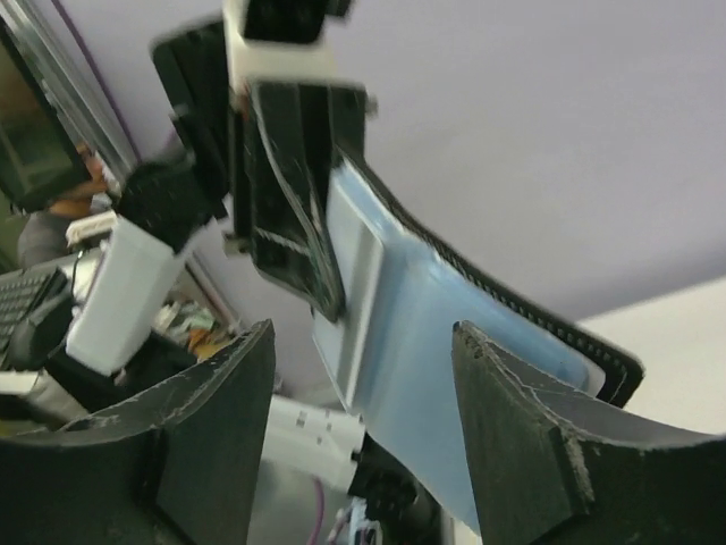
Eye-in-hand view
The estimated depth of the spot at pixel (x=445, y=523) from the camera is 54.4 cm.
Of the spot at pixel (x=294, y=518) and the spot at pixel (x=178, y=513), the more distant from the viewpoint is the spot at pixel (x=294, y=518).
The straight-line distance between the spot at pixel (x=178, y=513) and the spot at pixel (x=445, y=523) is 54.1 cm.
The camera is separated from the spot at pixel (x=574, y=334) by 13.9 cm.
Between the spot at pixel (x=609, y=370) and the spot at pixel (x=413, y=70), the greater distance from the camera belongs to the spot at pixel (x=413, y=70).
